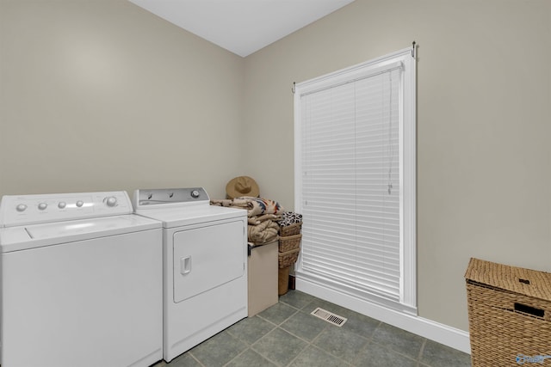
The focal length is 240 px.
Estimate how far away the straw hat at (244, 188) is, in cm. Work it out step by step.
Opposite edges: (225, 188), (258, 186)
Actual span ≈ 38.1 cm
Span in the image = √((258 - 225)² + (188 - 186)²) = 33 px
Distance from the camera = focal length × actual span / span in the image = 240 × 38.1 / 33 = 277.1 cm
